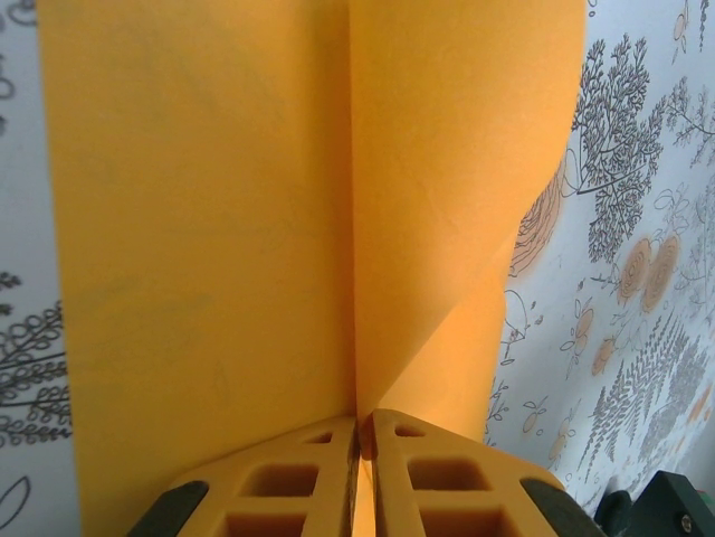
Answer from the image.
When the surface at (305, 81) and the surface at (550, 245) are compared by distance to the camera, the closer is the surface at (305, 81).
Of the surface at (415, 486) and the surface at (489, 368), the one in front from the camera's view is the surface at (415, 486).
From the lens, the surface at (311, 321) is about 3.0 in away.
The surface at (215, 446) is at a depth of 2.8 in.
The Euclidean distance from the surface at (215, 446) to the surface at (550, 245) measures 4.1 in.
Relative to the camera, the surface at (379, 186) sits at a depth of 3.0 in.
